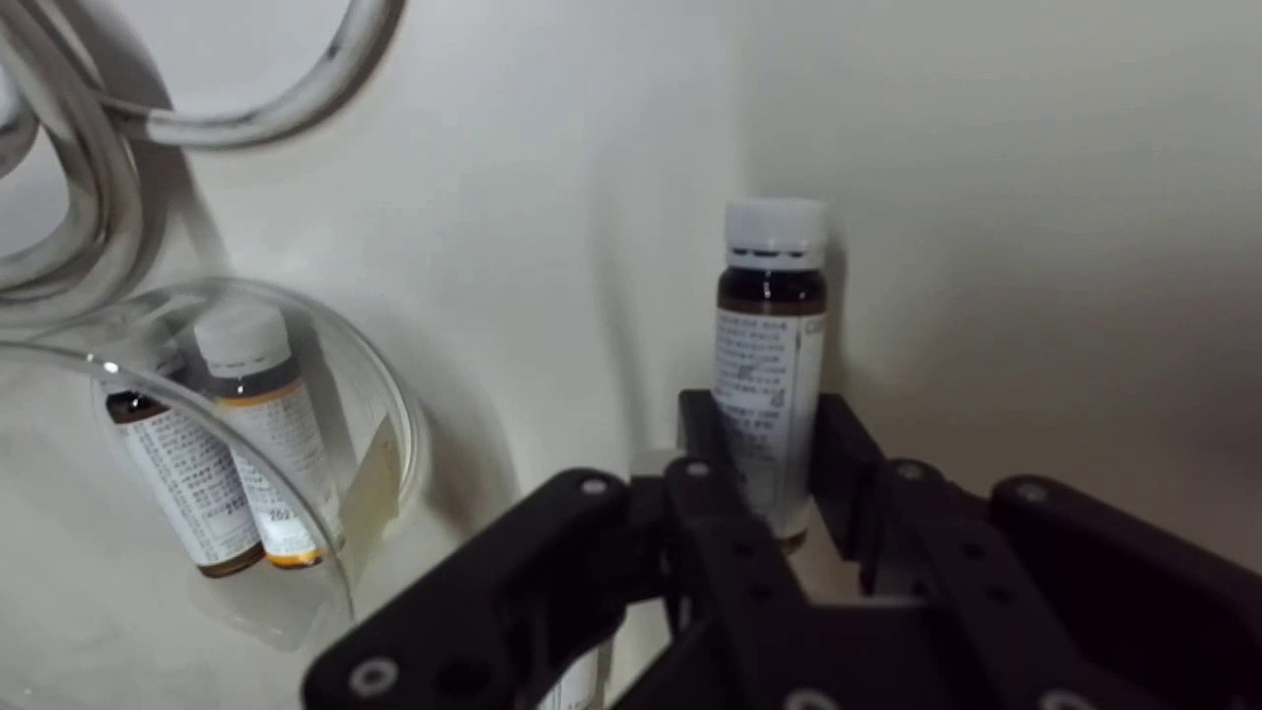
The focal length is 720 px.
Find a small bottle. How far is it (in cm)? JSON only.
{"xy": [773, 289], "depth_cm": 15.1}
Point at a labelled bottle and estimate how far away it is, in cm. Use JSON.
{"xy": [181, 457], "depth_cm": 20.5}
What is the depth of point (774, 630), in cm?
8.0
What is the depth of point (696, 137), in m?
0.187
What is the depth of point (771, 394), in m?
0.155
